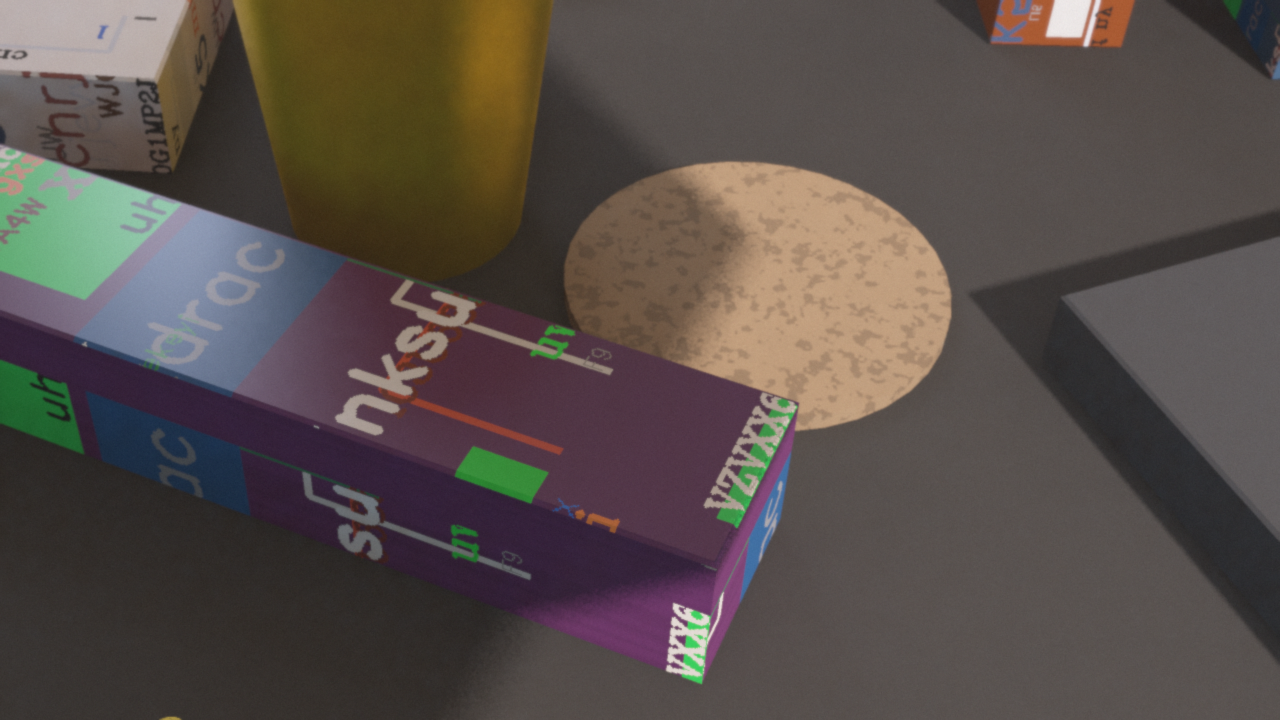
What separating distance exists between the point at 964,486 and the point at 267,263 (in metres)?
0.150

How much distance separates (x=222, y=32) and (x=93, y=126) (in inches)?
2.50

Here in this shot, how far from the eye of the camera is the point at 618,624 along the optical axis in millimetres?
309

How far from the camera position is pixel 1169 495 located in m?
0.348

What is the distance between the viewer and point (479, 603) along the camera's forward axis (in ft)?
1.059

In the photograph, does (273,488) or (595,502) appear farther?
(273,488)

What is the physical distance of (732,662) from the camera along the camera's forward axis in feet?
1.036

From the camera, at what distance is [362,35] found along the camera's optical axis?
1.090 feet

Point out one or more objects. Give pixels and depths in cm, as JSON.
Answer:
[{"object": "coaster", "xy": [765, 285], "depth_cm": 38.8}]

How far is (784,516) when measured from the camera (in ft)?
1.124

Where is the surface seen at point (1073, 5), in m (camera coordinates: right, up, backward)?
(0.119, 0.098, -0.465)

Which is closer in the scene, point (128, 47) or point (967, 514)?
point (967, 514)

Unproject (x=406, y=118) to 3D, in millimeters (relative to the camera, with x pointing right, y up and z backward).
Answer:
(-48, 50, -349)

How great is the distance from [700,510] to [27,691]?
125 mm

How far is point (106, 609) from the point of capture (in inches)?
12.48

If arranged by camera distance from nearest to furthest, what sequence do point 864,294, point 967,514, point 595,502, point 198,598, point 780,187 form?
point 595,502 → point 198,598 → point 967,514 → point 864,294 → point 780,187

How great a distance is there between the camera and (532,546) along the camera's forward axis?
30.4cm

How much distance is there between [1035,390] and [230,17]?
0.241 m
